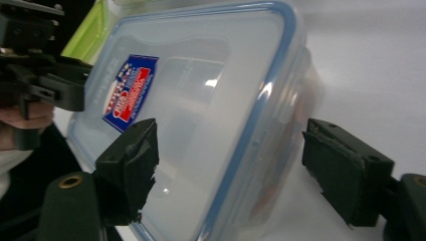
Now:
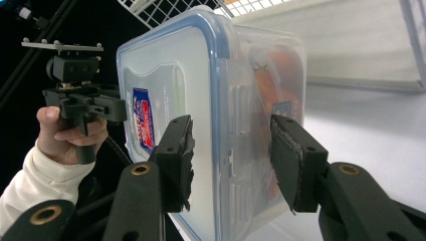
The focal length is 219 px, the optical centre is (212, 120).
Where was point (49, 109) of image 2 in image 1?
out of view
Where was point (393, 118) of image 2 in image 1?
[302, 14]
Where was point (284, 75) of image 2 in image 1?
out of view
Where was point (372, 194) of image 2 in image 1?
on the gripper
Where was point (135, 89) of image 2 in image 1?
moved
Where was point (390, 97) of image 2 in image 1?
out of view
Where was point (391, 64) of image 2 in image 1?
out of view
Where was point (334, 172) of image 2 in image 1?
on the gripper
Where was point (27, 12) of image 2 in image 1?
out of view
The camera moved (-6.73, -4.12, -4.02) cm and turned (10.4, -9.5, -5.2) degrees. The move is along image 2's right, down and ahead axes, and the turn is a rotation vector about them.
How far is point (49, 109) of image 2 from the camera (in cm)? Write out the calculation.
In image 1: out of view, so can't triangulate
Estimated depth ≈ 25.9 cm
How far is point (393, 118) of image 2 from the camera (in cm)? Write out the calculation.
In image 1: (302, 14)
Lens distortion: small
With the camera's turn undone = (302, 14) rotated by (-10.4, 9.5, 5.2) degrees = (348, 63)
Shift in y = 63 - 118 = -55 px
Pixels from centre = 63 - 120 = -57 px
Depth = (focal length × move down - pixels from centre × move ahead) / shift = (219 × (-4.12) - (-57) × (-4.02)) / (-55) = (-902.28 - 229.14) / (-55) = -1131.42 / (-55) = 20.6 cm
